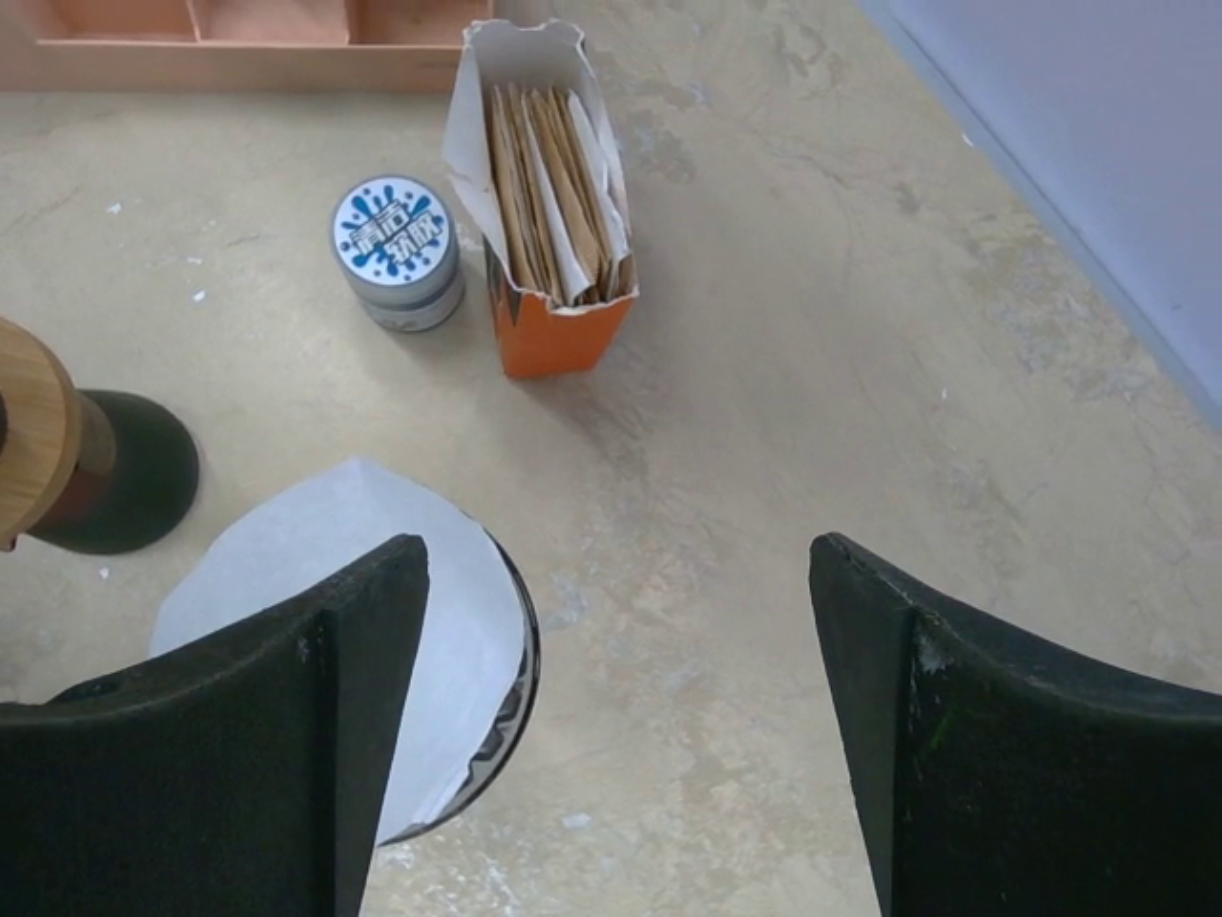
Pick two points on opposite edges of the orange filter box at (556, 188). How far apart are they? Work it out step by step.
Physical span ~ 7.2 cm
Edges: (470, 213), (621, 171)
Span in the image = sqrt((621 - 470)**2 + (213 - 171)**2) = 157 px
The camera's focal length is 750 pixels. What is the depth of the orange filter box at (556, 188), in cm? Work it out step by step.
Depth = focal length * physical span / span in the image = 750 * 7.2 / 157 = 34.4 cm
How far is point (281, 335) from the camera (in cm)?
44.0
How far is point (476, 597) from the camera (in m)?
0.220
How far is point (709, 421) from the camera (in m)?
0.471
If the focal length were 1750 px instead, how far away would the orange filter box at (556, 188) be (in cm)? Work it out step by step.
Depth = focal length * physical span / span in the image = 1750 * 7.2 / 157 = 80.3 cm
